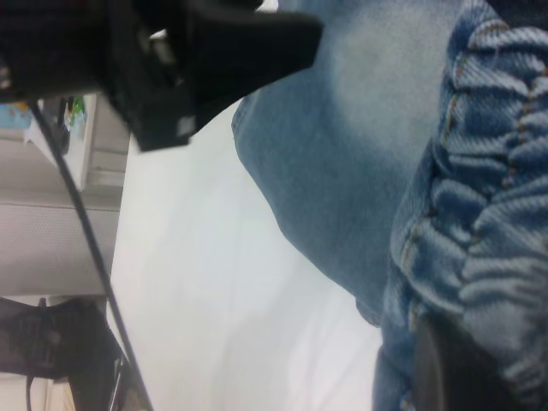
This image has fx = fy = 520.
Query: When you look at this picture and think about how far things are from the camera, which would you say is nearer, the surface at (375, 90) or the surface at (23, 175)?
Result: The surface at (375, 90)
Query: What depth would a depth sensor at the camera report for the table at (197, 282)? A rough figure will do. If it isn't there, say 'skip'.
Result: 628 mm
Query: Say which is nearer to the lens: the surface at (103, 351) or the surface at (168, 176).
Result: The surface at (168, 176)
